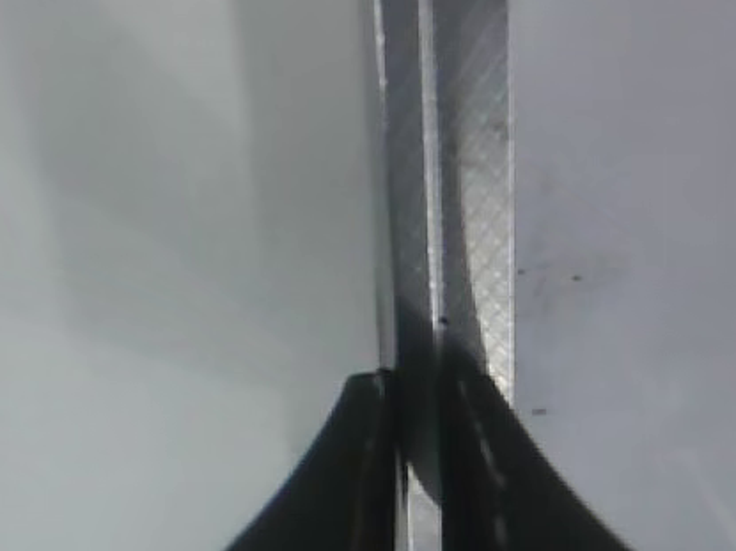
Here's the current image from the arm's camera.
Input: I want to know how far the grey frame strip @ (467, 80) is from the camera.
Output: roughly 109 mm
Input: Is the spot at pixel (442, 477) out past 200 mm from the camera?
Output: no
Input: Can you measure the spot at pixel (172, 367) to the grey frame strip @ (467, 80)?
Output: roughly 80 mm
